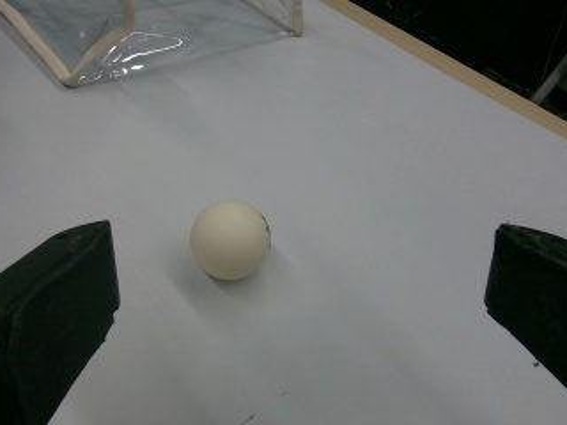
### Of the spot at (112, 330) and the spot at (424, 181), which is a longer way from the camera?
The spot at (424, 181) lies farther out.

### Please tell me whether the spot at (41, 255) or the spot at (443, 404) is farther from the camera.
It would be the spot at (443, 404).

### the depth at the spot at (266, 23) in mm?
Approximately 413mm.

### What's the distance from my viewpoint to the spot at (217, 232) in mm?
Estimated at 176mm.

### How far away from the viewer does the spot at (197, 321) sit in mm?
Its depth is about 183mm.

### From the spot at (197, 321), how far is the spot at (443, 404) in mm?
Estimated: 121mm.

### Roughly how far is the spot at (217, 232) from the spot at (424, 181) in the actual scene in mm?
Somewhere around 174mm.

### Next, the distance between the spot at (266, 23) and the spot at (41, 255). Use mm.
About 404mm.

